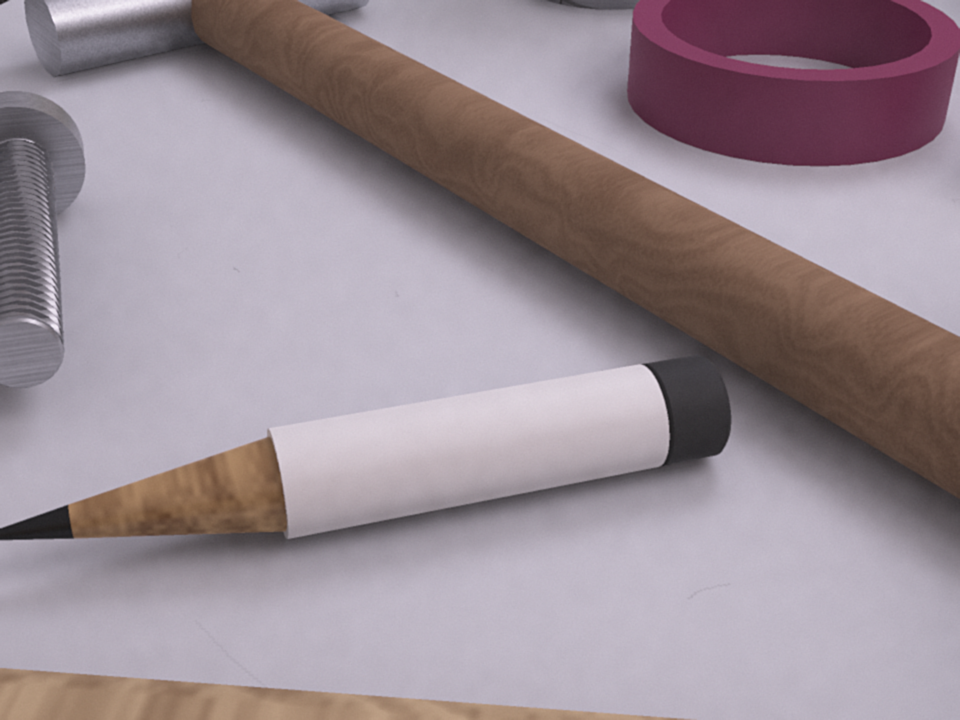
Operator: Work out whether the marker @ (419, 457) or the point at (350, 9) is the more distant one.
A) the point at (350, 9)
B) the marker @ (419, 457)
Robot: A
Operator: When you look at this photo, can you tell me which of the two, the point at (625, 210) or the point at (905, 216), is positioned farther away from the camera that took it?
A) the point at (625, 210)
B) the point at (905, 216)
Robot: B
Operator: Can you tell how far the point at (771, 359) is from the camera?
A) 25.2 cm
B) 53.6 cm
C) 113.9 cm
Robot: A
